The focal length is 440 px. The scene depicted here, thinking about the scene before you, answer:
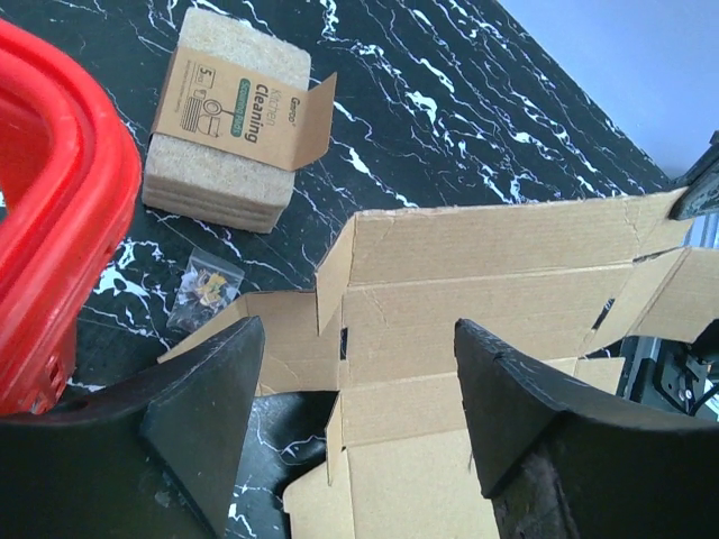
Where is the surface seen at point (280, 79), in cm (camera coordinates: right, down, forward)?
(-6.4, -15.3, 34.2)

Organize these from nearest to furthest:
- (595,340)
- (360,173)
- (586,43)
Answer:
1. (595,340)
2. (360,173)
3. (586,43)

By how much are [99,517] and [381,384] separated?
0.23 m

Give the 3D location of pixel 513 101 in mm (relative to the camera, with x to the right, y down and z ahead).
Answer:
(192, -216, 547)

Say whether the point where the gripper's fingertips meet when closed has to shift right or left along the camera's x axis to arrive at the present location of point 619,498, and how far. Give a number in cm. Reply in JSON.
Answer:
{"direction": "right", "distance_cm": 3.5}

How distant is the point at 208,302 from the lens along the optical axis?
12.37 inches

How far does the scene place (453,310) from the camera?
258mm

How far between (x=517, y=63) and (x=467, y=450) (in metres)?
0.49

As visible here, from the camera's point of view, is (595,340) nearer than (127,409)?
No

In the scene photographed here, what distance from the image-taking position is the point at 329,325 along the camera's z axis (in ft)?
0.81

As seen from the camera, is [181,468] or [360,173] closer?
[181,468]

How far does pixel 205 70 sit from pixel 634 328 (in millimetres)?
354

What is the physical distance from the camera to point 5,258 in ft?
0.23

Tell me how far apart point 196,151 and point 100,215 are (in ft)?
0.77

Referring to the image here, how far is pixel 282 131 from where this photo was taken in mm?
329

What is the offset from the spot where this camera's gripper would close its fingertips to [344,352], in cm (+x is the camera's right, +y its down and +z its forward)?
(-0.8, 2.8, 11.5)

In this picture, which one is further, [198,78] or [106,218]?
[198,78]

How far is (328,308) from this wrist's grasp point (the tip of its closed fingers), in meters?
0.07

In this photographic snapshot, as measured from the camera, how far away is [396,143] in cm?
44.3

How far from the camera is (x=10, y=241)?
71 mm

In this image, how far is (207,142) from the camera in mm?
300

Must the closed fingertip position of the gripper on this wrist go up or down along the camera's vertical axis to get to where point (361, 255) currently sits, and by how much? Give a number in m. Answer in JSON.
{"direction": "up", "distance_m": 0.028}

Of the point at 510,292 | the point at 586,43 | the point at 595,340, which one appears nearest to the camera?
the point at 510,292

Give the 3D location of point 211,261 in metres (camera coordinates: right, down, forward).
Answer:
(-0.111, -0.009, 0.325)

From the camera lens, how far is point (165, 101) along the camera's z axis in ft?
0.97

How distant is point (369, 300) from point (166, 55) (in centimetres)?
28.7
